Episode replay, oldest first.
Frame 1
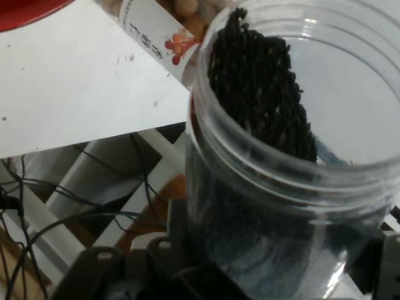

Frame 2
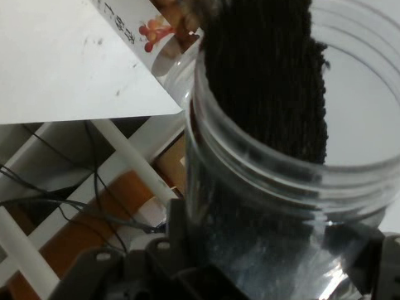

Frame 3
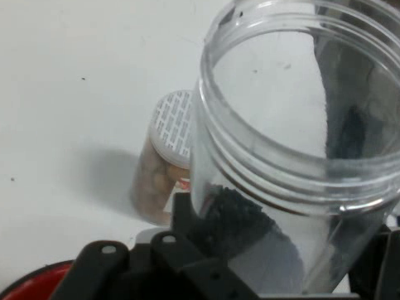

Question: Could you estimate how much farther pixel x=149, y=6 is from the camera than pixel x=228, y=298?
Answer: 50.5 cm

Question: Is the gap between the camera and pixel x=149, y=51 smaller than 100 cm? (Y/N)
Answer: Y

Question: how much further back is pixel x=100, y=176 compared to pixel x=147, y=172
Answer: 6.1 cm

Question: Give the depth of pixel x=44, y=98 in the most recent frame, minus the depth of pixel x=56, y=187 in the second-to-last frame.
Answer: -118.9 cm

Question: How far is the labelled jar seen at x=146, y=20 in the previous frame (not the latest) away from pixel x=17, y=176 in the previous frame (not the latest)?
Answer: 122.8 cm

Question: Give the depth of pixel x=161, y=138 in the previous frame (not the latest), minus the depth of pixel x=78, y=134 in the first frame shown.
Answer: 84.4 cm

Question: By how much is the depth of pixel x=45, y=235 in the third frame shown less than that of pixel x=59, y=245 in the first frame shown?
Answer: 40.1 cm

